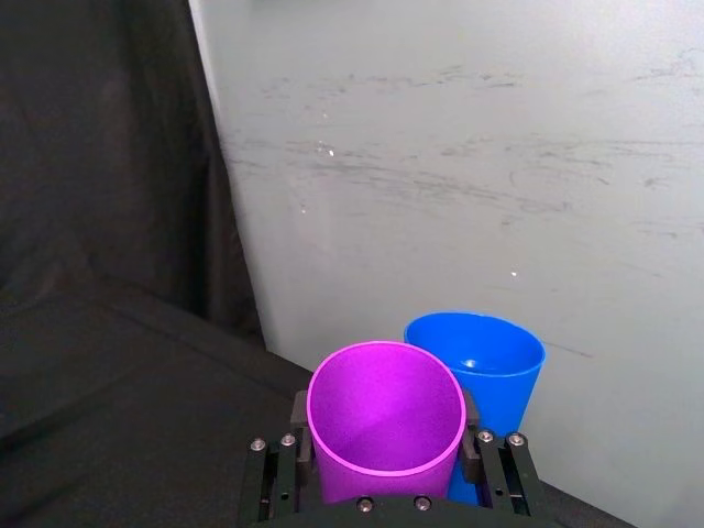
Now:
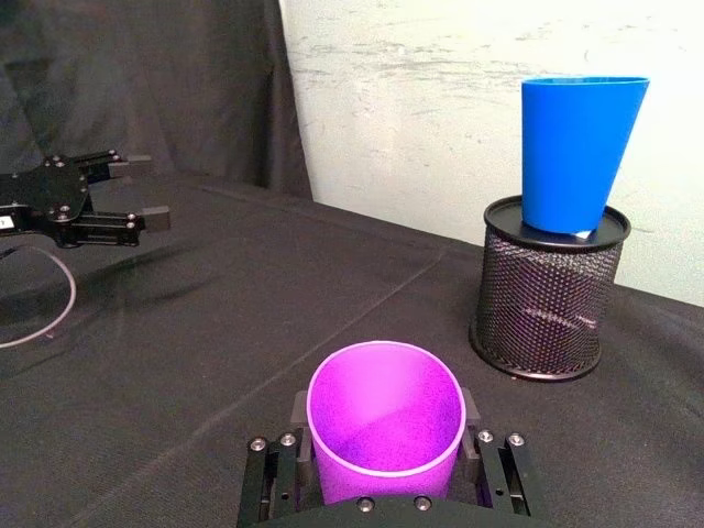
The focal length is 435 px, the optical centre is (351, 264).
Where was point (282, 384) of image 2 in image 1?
out of view
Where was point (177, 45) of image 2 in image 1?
[94, 151]
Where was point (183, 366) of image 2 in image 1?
out of view
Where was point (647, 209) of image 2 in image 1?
[586, 333]
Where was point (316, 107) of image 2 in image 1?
[253, 198]
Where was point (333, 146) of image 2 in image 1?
[273, 238]
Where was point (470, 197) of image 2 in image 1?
[410, 302]
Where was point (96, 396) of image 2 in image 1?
out of view
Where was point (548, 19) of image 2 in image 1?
[471, 137]
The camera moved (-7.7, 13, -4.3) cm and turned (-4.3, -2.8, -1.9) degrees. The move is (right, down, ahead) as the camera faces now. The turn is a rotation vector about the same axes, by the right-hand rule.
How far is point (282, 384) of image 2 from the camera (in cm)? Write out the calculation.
In image 1: out of view, so can't triangulate
Depth by eye ≈ 28.8 cm
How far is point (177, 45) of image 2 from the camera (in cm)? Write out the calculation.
In image 1: (94, 151)
Lens distortion: small
Without the rotation = (94, 151) rotated by (4.3, 2.8, 1.9) degrees = (121, 111)
Parallax in y = 111 - 45 = 66 px
Pixels from centre = 111 - 264 = -153 px
Depth = (focal length · move down - pixels from centre · move ahead) / parallax = (435 · 13 - (-153) · (-4.3)) / 66 = (5655 - 657.9) / 66 = 4997.1 / 66 = 75.7 cm
